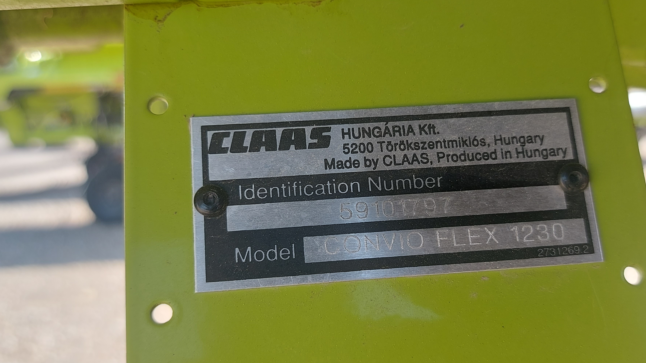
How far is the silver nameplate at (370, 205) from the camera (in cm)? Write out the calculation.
Edge pixels: (195, 205), (590, 182)
Physical span ~ 10.0 cm
Apparent span = sqrt((590 - 195)**2 + (205 - 182)**2) = 396 px
Focal length ~ 580 px
Distance = focal length * physical span / apparent span = 580 * 10.0 / 396 = 14.6 cm
